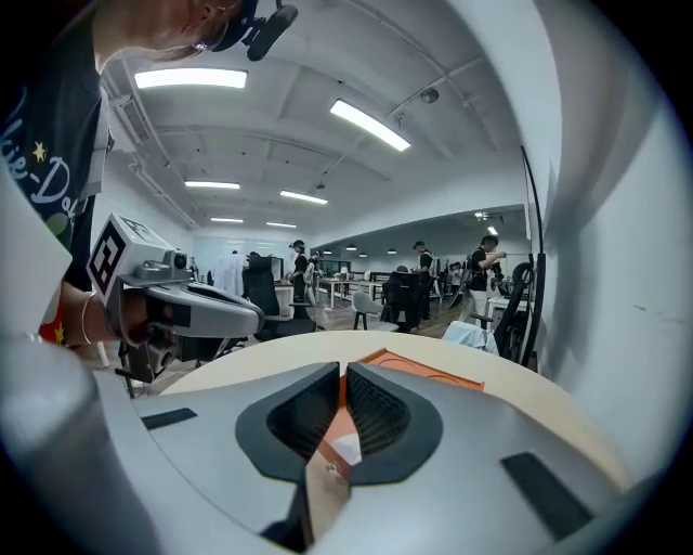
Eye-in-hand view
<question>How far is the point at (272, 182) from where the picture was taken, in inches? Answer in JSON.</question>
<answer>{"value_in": 167.0}</answer>
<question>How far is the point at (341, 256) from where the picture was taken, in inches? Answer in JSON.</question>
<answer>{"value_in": 224.8}</answer>
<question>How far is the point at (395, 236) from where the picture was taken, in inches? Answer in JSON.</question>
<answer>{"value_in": 205.9}</answer>
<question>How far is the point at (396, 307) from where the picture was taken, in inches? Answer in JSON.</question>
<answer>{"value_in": 76.3}</answer>
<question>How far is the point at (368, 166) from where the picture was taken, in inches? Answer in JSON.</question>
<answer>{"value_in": 129.4}</answer>
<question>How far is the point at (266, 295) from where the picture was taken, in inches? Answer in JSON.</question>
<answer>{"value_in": 63.5}</answer>
